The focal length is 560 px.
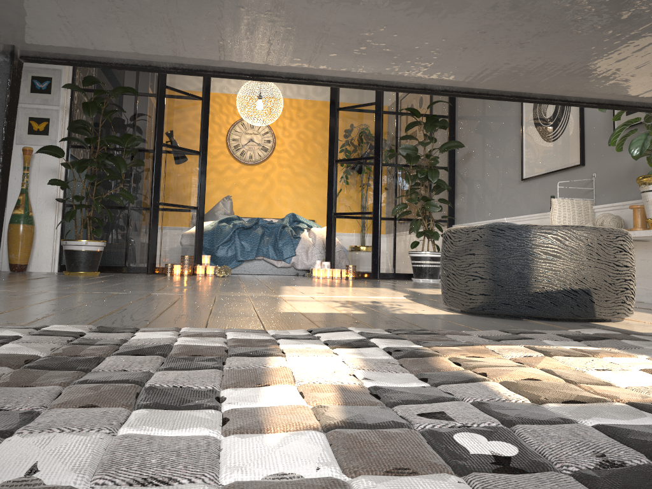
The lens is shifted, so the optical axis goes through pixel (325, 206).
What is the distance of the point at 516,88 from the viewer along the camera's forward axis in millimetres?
840

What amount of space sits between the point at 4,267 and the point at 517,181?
4651 millimetres

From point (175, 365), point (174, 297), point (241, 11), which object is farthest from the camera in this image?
point (174, 297)

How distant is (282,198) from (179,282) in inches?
179

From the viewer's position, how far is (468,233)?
6.96ft

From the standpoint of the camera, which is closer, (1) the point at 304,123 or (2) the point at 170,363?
(2) the point at 170,363

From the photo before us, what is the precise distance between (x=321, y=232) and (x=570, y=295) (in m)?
4.53

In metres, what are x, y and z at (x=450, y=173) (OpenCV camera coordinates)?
(1.35, -0.35, 6.13)

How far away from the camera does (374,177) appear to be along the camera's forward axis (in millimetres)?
5582

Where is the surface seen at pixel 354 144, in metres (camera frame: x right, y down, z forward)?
(0.30, -0.63, 5.77)

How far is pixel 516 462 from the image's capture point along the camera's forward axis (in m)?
0.52

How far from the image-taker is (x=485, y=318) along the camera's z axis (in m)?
2.02

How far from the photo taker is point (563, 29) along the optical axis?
625mm

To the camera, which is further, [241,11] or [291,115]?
[291,115]

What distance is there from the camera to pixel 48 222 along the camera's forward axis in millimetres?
5256

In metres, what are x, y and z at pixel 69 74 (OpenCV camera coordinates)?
(-2.50, -1.29, 5.50)

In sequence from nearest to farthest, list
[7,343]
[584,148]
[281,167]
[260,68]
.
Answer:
[260,68], [7,343], [584,148], [281,167]

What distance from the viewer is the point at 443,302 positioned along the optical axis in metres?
2.30

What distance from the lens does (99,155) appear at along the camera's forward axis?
5.17 metres

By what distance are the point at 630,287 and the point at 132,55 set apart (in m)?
1.92

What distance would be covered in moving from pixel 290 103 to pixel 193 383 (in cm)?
806

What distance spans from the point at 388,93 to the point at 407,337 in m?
5.07

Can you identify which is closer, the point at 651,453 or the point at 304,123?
the point at 651,453
